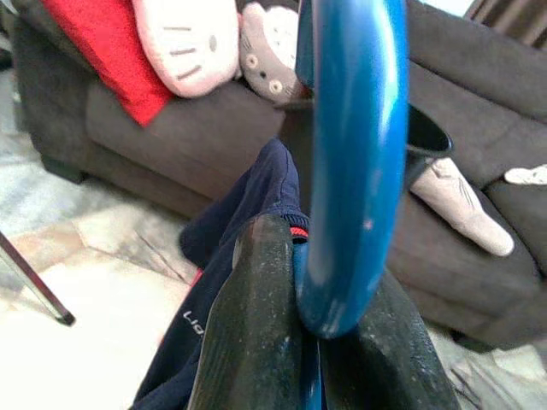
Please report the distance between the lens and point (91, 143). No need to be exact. 0.91 m
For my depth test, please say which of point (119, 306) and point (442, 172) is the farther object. point (442, 172)
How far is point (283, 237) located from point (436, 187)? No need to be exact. 1.05 m
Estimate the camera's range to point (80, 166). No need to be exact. 0.96 m
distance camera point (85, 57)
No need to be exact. 0.77 m
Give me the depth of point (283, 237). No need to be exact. 0.07 m
